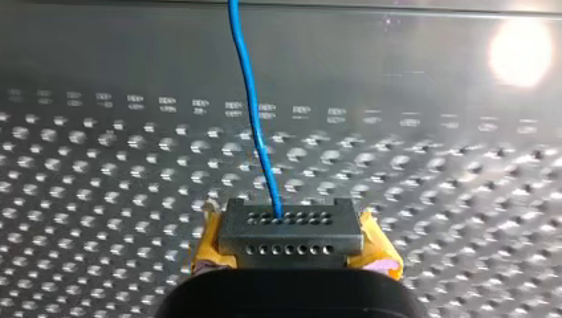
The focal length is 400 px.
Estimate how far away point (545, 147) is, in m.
0.214
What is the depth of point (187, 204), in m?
0.259
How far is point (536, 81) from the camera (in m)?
0.203
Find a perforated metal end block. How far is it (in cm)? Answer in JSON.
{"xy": [306, 240], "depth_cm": 11.3}
